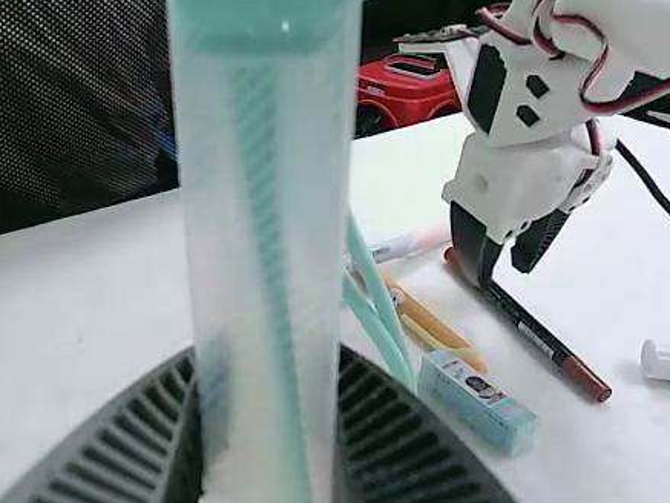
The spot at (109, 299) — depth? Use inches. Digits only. 15.6
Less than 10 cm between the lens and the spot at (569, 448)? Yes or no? no
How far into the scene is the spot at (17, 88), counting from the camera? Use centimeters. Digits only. 48.7
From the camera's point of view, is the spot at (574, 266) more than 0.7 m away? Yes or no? no
